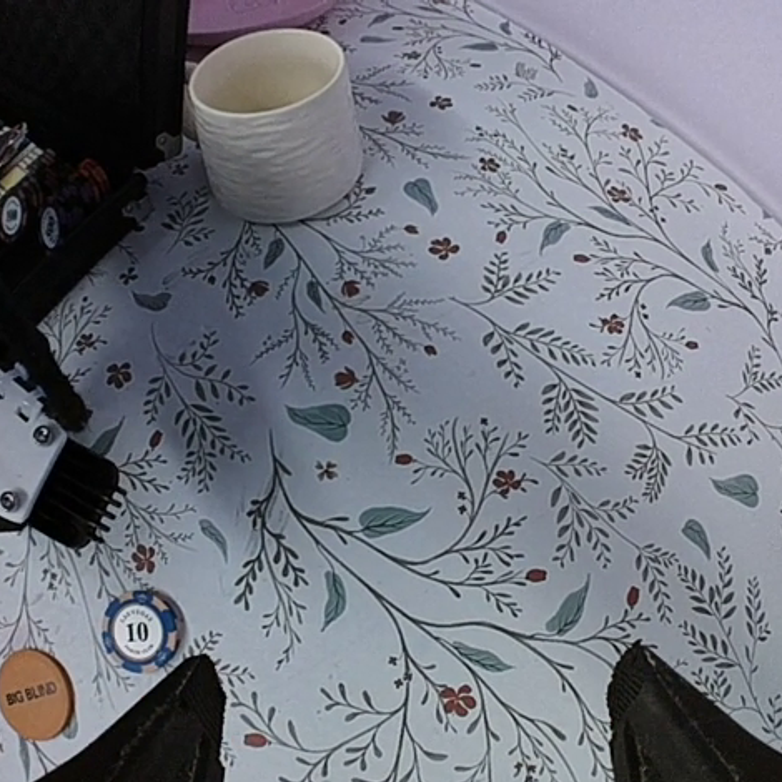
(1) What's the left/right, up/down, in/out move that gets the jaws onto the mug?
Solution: 0.070 metres to the left / 0.106 metres up / 0.232 metres forward.
